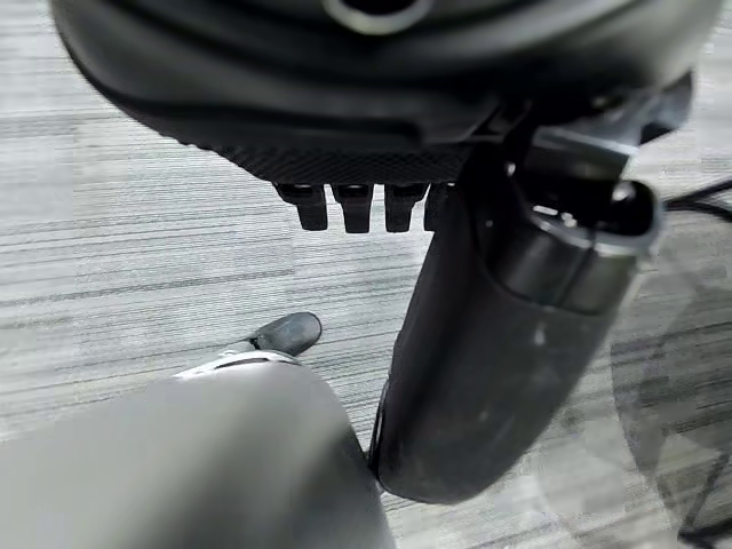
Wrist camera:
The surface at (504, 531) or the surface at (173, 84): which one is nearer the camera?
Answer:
The surface at (173, 84).
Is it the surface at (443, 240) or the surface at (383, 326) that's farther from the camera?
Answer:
The surface at (383, 326).
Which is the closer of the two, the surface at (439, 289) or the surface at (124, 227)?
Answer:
The surface at (439, 289).
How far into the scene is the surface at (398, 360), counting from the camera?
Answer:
7.9 centimetres.
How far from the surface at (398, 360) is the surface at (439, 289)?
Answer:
2.4 centimetres.
